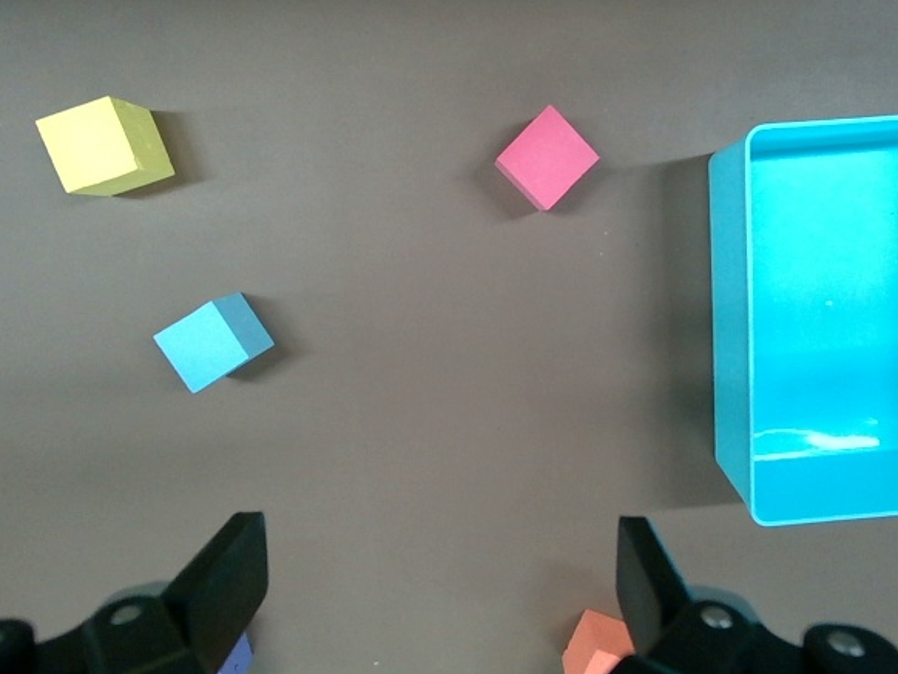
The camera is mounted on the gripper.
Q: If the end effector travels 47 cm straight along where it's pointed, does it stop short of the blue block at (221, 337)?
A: no
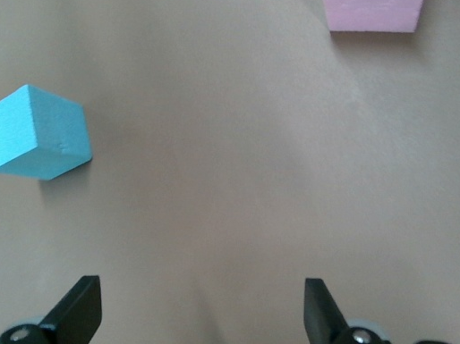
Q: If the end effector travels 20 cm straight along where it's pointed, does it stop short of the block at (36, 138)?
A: no
